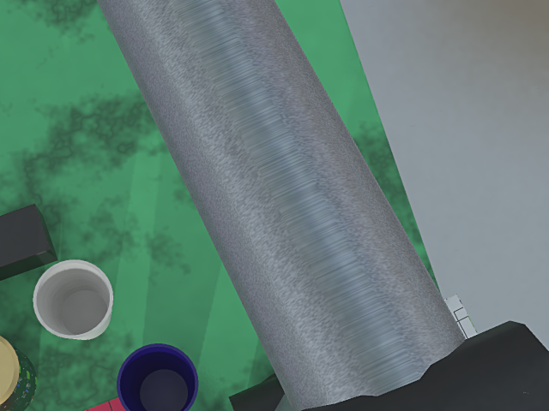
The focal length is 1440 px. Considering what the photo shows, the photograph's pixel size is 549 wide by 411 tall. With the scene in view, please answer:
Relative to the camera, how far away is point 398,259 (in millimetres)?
634

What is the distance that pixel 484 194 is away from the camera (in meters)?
2.07

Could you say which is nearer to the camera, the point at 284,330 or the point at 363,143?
the point at 284,330

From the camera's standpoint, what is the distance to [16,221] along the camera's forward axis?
1382 mm

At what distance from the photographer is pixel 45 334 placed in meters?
1.41

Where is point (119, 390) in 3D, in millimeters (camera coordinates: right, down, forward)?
(-141, 169, 1310)

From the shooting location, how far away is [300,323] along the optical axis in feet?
2.04

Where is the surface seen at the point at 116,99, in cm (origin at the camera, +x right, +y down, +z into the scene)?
(-16.2, -10.8, 146.5)

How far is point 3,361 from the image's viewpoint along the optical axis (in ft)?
4.24

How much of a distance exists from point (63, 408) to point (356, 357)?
2.741 feet

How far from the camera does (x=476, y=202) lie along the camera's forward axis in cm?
206.3

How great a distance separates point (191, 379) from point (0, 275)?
0.22 m

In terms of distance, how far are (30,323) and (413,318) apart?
85.5 cm

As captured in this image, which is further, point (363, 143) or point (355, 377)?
point (363, 143)

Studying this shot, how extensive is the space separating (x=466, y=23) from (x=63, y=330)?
3.211 feet

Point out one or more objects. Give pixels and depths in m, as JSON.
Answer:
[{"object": "cup", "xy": [157, 379], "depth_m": 1.395}]

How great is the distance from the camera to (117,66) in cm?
147.4

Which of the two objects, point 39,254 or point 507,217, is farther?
point 507,217
